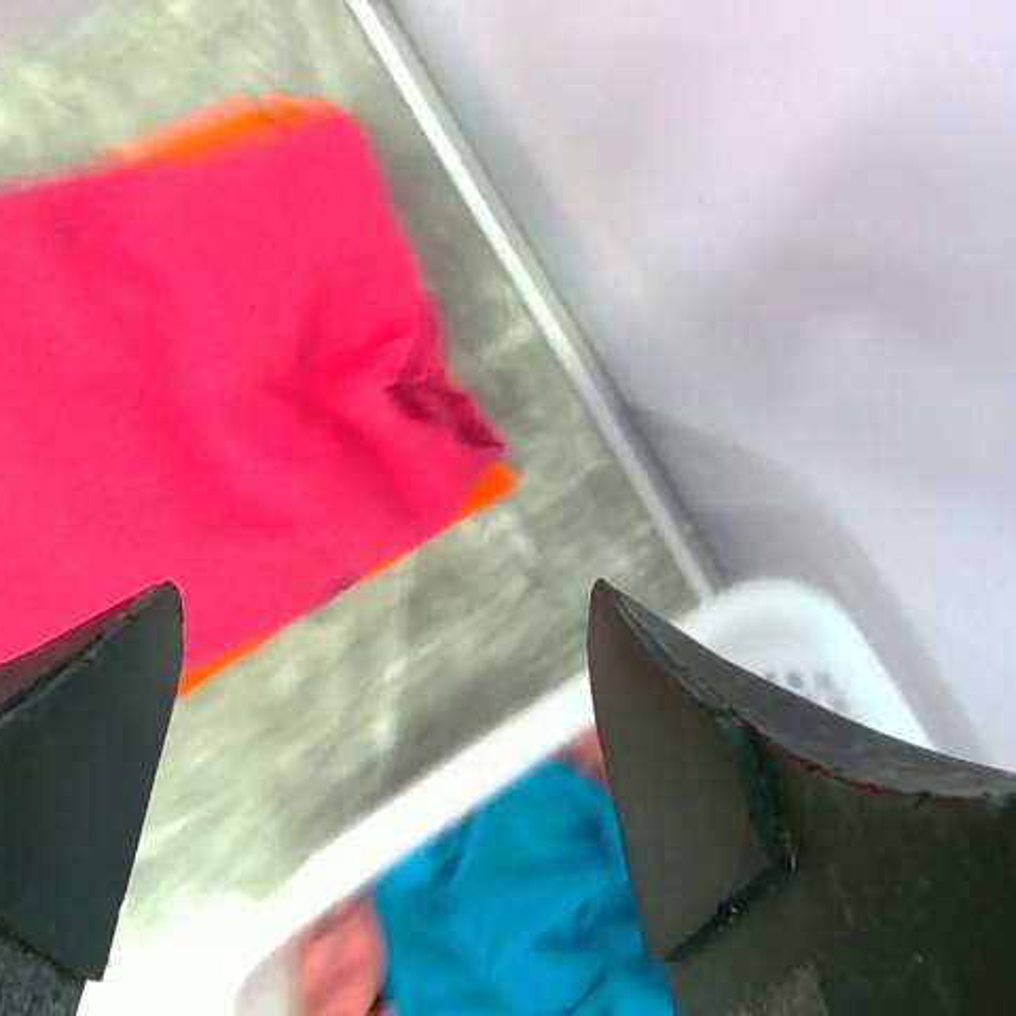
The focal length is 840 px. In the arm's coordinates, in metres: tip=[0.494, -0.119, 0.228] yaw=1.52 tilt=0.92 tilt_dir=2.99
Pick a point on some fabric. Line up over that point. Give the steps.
Fabric: at (509, 919)
Spot straight below the gripper: (344, 567)
Gap right in the picture ≈ 0.062 m
Gap up in the picture ≈ -0.133 m
Picture right, in the arm's axes = (cos(yaw), sin(yaw)) = (cos(1.52), sin(1.52)) = (0.051, 0.999)
Picture up, in the arm's axes = (-sin(yaw), cos(yaw)) = (-0.999, 0.051)
Move = gap right × picture right + gap up × picture up = 0.062 × (0.051, 0.999) + (-0.133) × (-0.999, 0.051) = (0.136, 0.055) m
Goal = tip + move = (0.494, -0.119) + (0.136, 0.055) = (0.630, -0.064) m
Distance to move = √(0.136² + 0.055²) = 0.147 m
Lined up before the move (within 0.02 m)? 0.147 ≥ 0.02, so no
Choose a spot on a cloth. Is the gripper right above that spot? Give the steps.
Cloth: at (85, 390)
Spot straight below the gripper: (344, 567)
Gap right in the picture ≈ -0.094 m
Gap up in the picture ≈ 0.065 m
Picture right, in the arm's axes = (cos(yaw), sin(yaw)) = (cos(1.52), sin(1.52)) = (0.051, 0.999)
Picture up, in the arm's axes = (-sin(yaw), cos(yaw)) = (-0.999, 0.051)
Move = gap right × picture right + gap up × picture up = -0.094 × (0.051, 0.999) + 0.065 × (-0.999, 0.051) = (-0.070, -0.091) m
Goal = tip + move = (0.494, -0.119) + (-0.070, -0.091) = (0.424, -0.210) m
Distance to move = √((-0.070)² + (-0.091)²) = 0.115 m
Lined up (within 0.02 m)? 0.115 ≥ 0.02, so no
